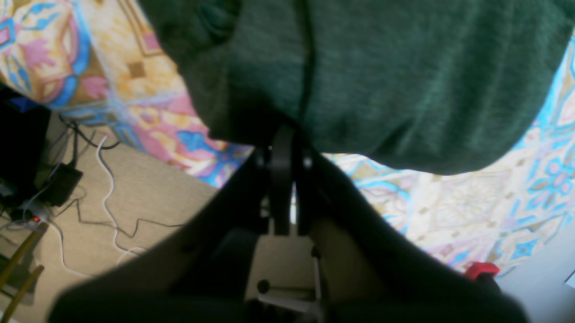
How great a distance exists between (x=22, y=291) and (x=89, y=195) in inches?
27.66

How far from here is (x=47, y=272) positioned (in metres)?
1.133

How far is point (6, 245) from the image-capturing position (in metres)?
1.006

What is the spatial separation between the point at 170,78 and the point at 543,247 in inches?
15.61

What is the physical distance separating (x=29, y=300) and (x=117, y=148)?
1.066m

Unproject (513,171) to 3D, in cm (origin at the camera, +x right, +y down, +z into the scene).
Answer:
(18.4, 0.8, 19.8)

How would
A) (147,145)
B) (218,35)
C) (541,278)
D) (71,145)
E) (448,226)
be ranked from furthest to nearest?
(71,145) > (541,278) > (448,226) > (147,145) > (218,35)

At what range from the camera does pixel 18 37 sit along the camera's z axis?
0.107 m

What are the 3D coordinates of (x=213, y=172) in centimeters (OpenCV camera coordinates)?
(-4.7, 0.7, 15.8)

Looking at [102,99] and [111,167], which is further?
[111,167]

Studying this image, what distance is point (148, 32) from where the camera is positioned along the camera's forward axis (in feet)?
0.377

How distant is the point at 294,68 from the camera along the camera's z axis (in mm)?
109

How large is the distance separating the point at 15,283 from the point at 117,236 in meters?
0.575

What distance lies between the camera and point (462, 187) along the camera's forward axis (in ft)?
0.654

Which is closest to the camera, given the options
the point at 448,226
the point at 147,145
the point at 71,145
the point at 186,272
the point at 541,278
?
the point at 186,272

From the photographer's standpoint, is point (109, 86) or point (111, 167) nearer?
point (109, 86)

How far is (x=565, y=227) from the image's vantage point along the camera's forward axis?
0.253 metres

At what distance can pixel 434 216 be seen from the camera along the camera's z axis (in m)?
0.213

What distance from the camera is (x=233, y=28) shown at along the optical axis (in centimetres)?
10.5

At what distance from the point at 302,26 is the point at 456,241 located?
24.6 centimetres

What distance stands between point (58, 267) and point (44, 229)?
0.823 feet

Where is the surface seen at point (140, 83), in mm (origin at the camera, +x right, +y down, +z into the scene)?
(-75, -40, 125)

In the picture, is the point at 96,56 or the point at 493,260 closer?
the point at 96,56
